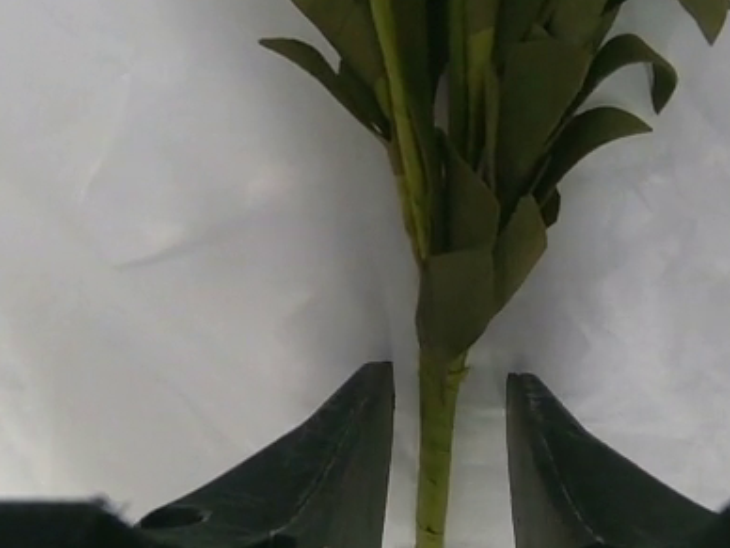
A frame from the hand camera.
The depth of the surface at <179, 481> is 17 centimetres.
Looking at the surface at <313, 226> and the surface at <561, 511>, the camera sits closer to the surface at <561, 511>.
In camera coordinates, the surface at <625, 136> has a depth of 12 centimetres.
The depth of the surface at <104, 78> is 15 centimetres.
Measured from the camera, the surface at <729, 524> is 3 centimetres away.
